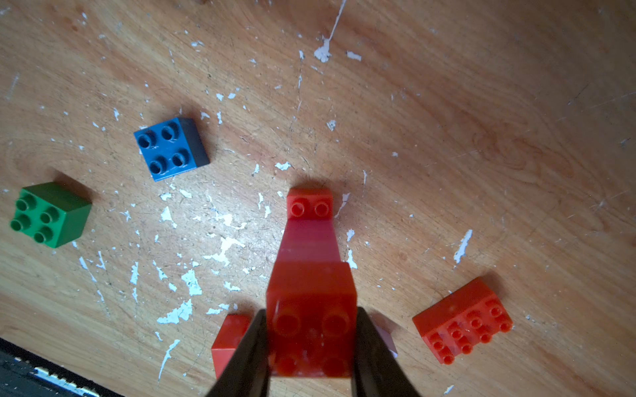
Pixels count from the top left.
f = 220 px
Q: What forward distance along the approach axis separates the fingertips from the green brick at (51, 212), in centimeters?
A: Approx. 6.8 cm.
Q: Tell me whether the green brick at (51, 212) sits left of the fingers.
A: yes
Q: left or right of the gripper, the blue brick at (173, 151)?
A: Pretty sure it's left.
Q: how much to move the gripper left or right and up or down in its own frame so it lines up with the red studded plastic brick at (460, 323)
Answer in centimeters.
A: Shift 11.6 cm right and 7.5 cm down.
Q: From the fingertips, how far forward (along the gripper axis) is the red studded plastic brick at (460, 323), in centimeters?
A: Roughly 5.2 cm.
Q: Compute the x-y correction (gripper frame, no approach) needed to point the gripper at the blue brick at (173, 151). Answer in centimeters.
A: The gripper should go 9.0 cm left and 4.7 cm up.
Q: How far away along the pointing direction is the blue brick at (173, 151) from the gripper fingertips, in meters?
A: About 0.077 m along the axis.
